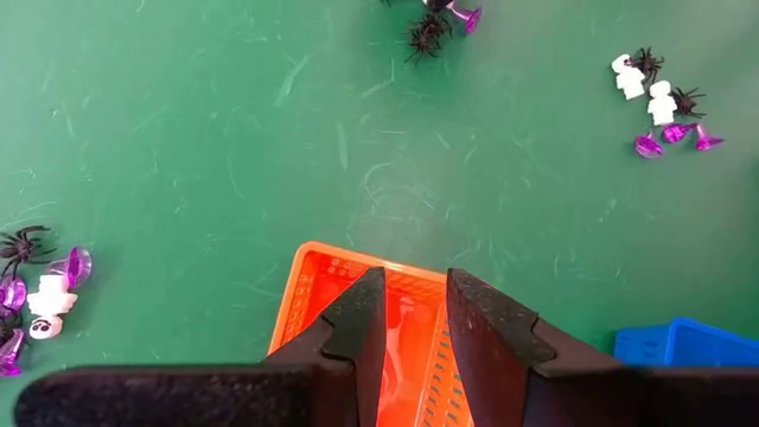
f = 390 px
end effector proximity winner the orange tray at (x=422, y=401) vs the black spider at (x=21, y=247) = The orange tray.
